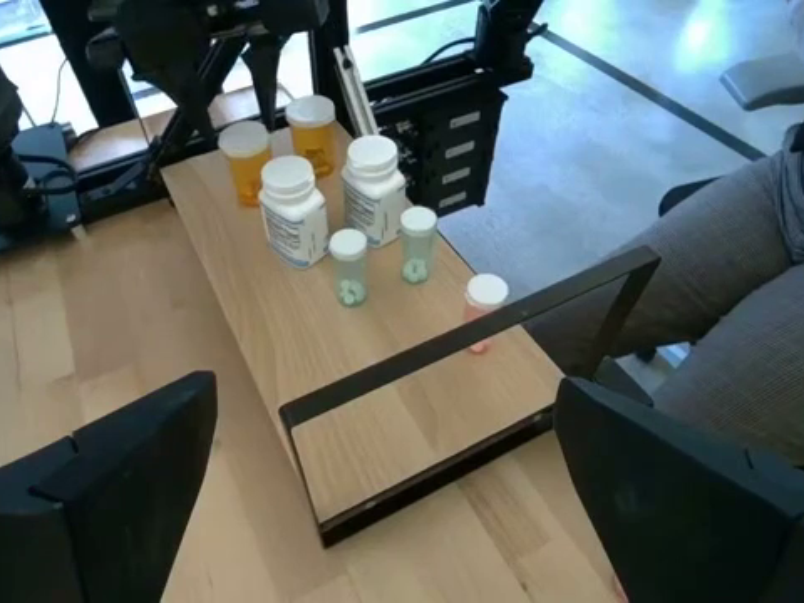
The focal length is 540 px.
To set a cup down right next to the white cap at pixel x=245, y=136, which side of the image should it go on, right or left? left
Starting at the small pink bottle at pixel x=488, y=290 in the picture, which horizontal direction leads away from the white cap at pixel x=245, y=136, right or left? right
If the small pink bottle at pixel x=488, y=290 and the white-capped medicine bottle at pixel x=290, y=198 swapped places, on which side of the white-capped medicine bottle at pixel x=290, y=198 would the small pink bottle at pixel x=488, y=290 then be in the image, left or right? left
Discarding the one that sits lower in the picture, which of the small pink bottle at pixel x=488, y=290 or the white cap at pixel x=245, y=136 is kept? the white cap
